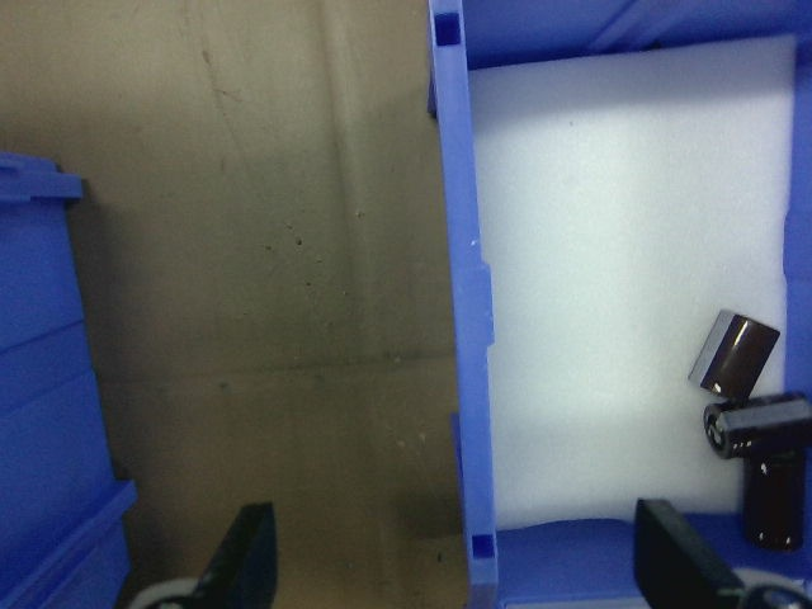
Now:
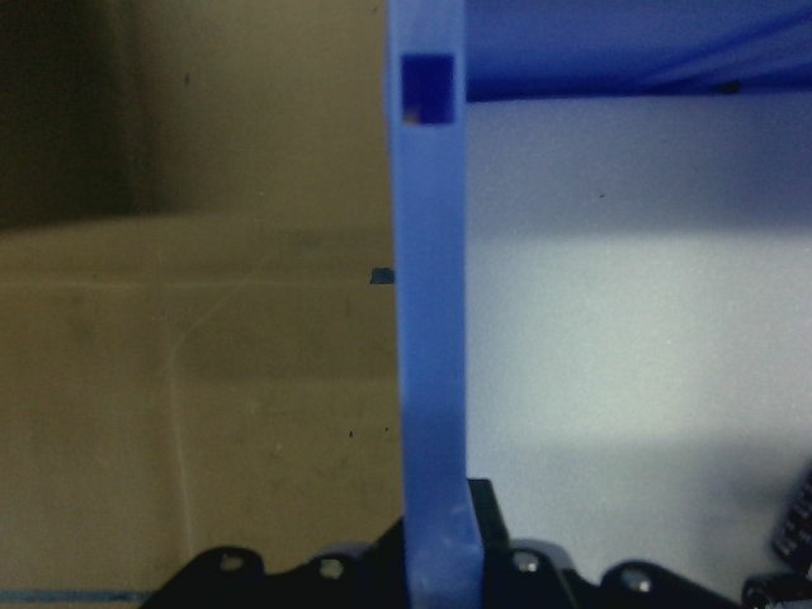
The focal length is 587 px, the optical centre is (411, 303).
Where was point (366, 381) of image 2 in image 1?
out of view
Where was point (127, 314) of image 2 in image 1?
out of view
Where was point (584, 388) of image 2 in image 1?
out of view
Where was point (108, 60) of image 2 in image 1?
[374, 553]
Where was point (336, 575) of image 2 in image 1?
on the gripper
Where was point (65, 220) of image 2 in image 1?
out of view
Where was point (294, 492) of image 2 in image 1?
out of view
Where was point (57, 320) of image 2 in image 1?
out of view
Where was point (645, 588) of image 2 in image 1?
on the gripper
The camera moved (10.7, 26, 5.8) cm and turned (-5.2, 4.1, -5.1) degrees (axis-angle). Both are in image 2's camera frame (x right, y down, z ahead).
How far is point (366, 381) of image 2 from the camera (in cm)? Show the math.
Match in image 1: out of view, so can't triangulate
Depth ≈ 38.3 cm
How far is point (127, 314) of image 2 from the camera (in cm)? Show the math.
Match in image 1: out of view, so can't triangulate
Depth ≈ 36.8 cm
